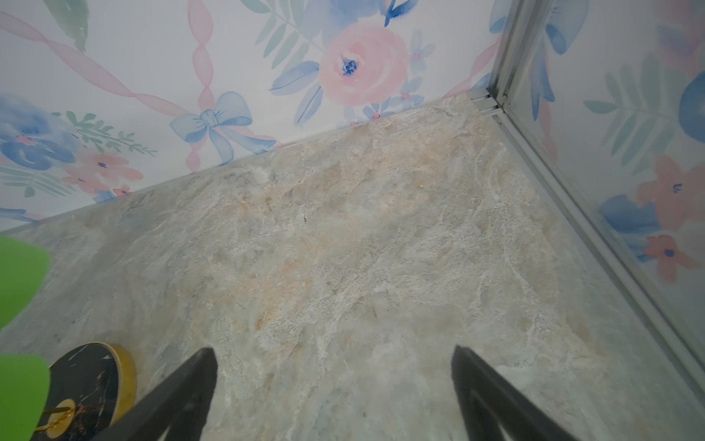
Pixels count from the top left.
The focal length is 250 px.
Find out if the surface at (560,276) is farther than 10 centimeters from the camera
yes
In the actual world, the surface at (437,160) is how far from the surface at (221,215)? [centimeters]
35.8 centimeters
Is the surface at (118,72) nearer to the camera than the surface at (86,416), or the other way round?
the surface at (86,416)
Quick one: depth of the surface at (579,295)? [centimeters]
25.1 centimeters
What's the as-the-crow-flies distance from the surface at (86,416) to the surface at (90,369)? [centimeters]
5.0 centimeters
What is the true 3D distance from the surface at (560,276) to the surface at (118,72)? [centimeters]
62.0 centimeters
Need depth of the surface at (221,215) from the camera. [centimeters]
41.8 centimeters
